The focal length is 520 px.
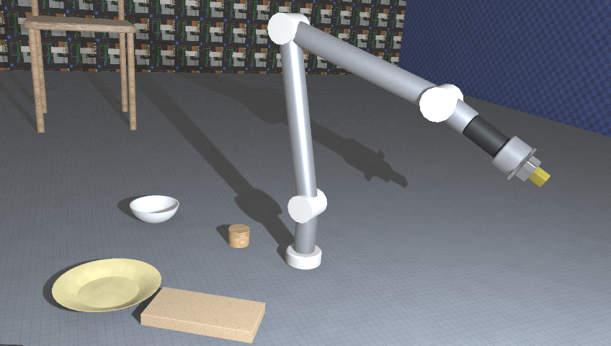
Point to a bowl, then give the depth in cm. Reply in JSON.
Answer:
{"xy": [154, 207], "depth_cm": 152.5}

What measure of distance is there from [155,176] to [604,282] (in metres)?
1.402

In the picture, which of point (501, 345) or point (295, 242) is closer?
point (501, 345)

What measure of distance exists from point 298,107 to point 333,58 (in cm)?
14.2

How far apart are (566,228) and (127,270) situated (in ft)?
4.330

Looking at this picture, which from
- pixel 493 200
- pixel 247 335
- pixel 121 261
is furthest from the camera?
pixel 493 200

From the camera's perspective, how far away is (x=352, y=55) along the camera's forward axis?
108.6cm

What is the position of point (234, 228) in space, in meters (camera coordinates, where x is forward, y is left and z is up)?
(1.362, 0.186, -0.147)

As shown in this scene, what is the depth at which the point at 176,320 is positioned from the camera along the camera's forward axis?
999mm

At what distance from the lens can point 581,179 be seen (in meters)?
2.154

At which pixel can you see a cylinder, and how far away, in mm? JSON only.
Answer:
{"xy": [238, 236], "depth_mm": 1342}

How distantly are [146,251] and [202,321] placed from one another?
0.374m

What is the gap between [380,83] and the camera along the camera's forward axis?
42.36 inches

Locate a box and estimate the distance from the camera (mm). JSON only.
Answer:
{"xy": [204, 314], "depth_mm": 1022}

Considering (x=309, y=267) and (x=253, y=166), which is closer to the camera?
(x=309, y=267)

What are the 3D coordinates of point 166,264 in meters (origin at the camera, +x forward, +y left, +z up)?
(1.248, 0.335, -0.219)

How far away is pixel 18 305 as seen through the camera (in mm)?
1049

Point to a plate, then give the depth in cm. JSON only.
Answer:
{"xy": [106, 285], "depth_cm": 113.5}

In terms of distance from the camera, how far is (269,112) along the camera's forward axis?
2.961m

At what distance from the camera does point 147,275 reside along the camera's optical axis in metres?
1.165

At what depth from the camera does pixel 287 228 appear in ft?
4.898
